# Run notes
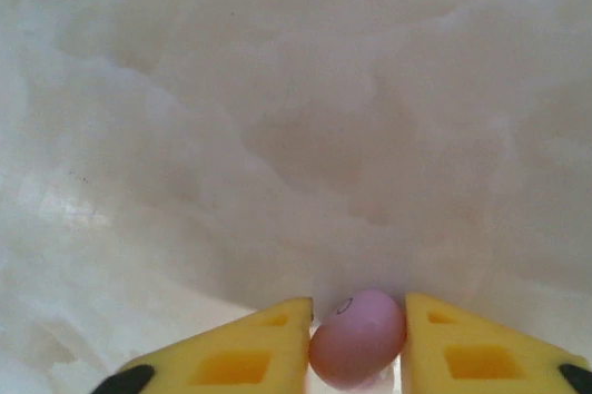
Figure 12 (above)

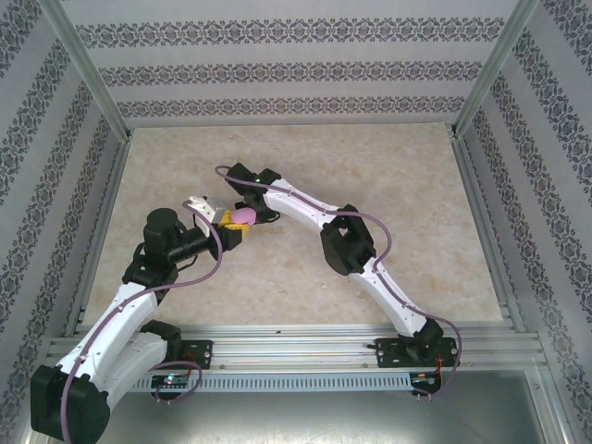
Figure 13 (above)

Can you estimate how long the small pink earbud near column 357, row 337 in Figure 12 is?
2.1 centimetres
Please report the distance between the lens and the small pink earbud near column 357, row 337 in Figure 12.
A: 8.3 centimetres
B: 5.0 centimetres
A
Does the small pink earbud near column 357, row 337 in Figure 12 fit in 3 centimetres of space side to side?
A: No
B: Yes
B
